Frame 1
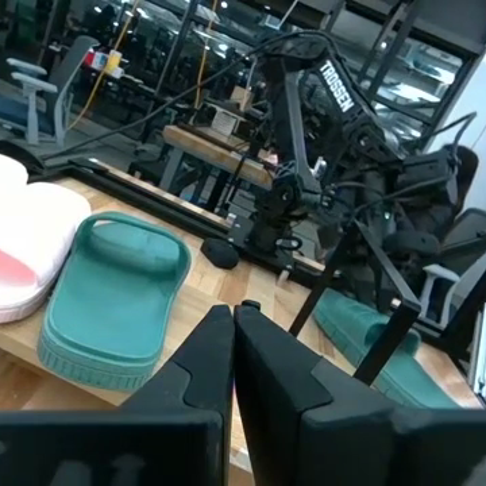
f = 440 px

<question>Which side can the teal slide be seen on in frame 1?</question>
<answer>left</answer>
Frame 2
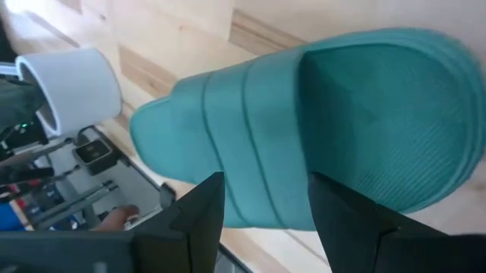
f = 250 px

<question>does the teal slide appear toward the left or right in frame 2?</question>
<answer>right</answer>
